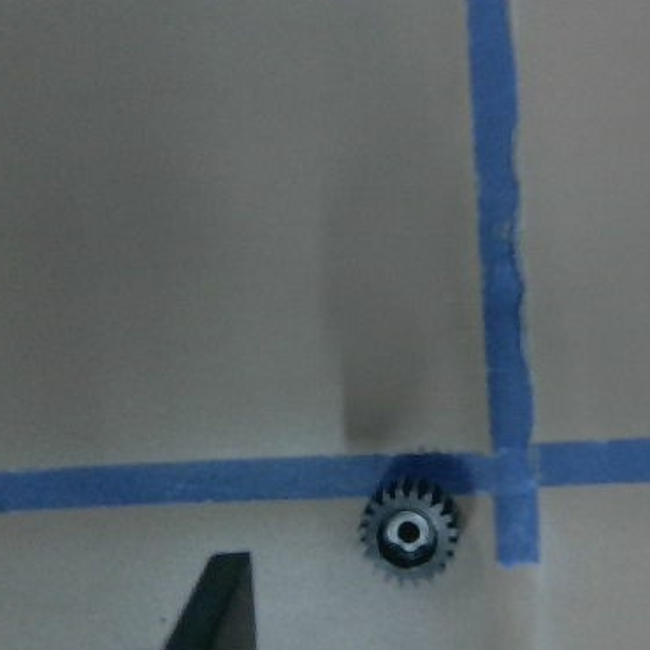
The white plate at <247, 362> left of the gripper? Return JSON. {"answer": null}
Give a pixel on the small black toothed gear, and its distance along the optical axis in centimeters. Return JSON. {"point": [411, 529], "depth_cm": 18.2}
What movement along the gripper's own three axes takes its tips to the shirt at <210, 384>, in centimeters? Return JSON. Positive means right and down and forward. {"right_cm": null, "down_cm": null, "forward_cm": null}
